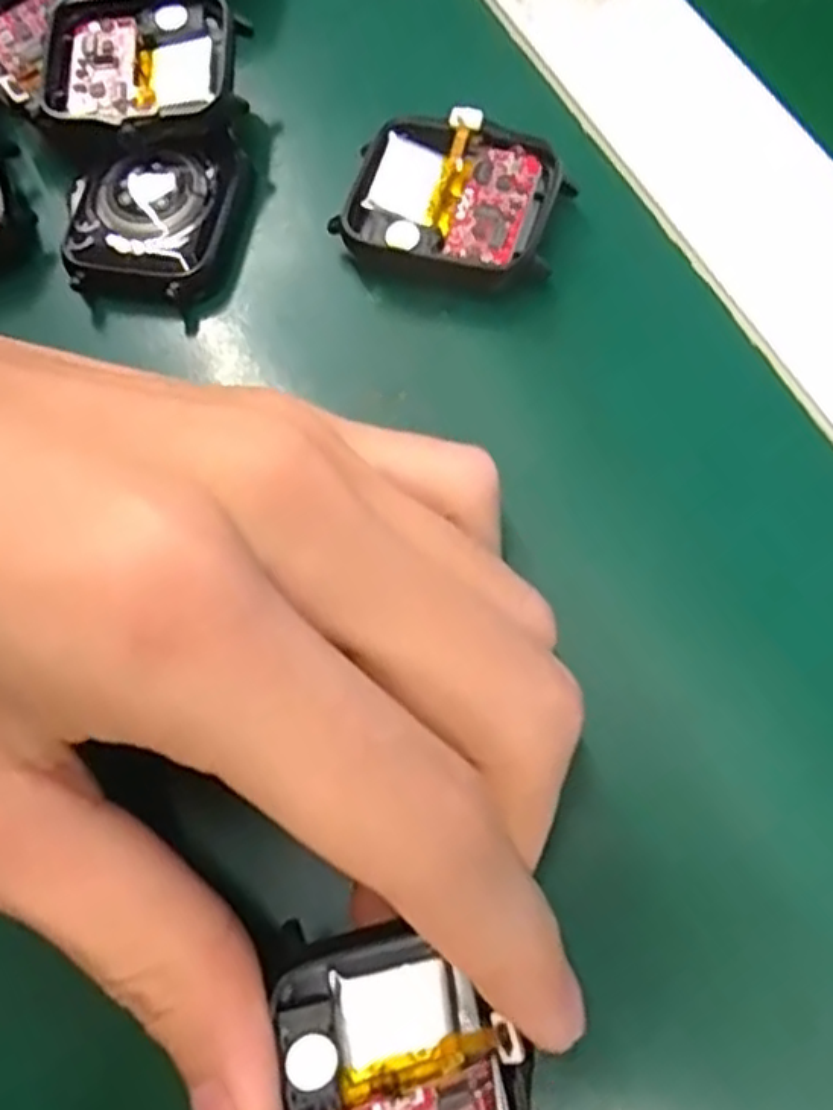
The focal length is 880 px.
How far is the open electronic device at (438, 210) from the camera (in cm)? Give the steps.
Opposite edges: (351, 189), (545, 272)
True size ≈ 4.6 cm
Size in the image = √((545 − 351)² + (272 − 189)²) = 211 px
Distance from the camera = focal length × true size ÷ size in the image = 880 × 4.6 ÷ 211 = 19.2 cm
